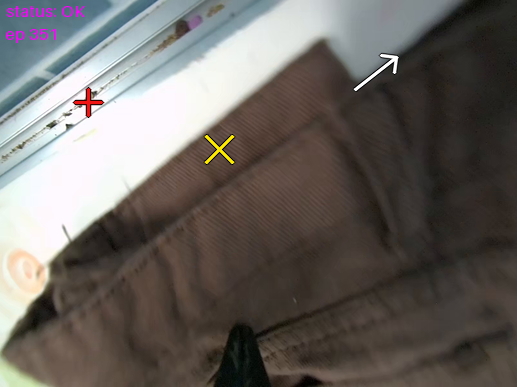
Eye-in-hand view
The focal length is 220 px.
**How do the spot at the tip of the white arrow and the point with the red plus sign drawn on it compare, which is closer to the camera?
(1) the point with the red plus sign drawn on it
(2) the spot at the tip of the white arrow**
(2)

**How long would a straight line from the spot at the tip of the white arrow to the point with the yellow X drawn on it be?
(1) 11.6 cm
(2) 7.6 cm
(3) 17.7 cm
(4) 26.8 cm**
(2)

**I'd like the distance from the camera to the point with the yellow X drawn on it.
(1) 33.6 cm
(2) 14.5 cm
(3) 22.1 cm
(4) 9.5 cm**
(4)

